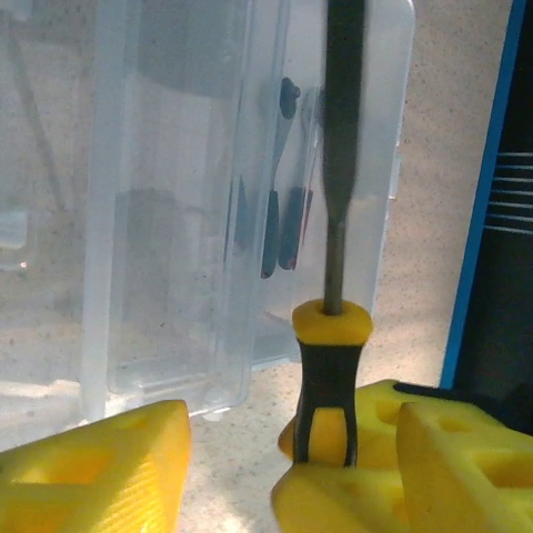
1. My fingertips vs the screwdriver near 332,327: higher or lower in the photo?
lower
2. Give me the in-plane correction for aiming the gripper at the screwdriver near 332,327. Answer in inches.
right 0.4, up 0.5
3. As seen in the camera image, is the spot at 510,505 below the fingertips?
yes
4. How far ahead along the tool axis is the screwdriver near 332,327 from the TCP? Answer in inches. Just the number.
0.7
